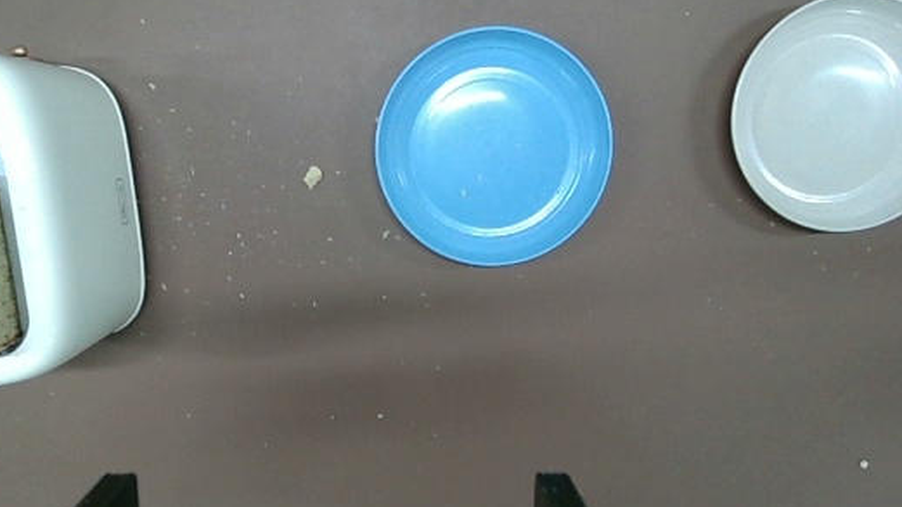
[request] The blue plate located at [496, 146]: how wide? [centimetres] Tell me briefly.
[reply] About 20.0 centimetres.
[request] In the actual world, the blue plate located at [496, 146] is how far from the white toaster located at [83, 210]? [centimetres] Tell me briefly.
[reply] Close to 33.2 centimetres.
